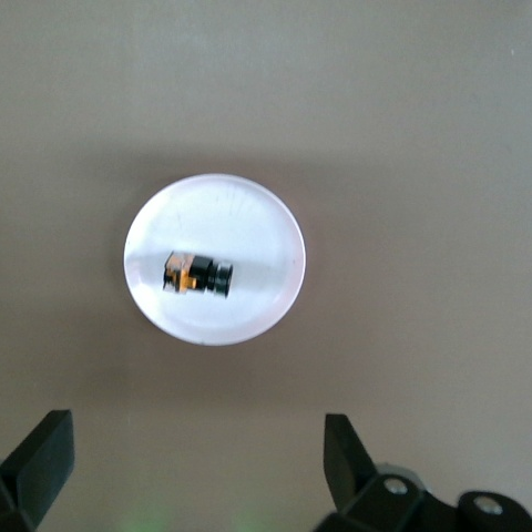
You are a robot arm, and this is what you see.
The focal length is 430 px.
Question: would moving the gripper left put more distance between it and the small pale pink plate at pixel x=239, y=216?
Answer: Yes

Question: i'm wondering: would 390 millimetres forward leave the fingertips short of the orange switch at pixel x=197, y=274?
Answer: No

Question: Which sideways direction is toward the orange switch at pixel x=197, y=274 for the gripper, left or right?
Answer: left

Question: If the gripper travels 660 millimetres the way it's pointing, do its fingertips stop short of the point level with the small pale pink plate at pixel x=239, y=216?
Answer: No

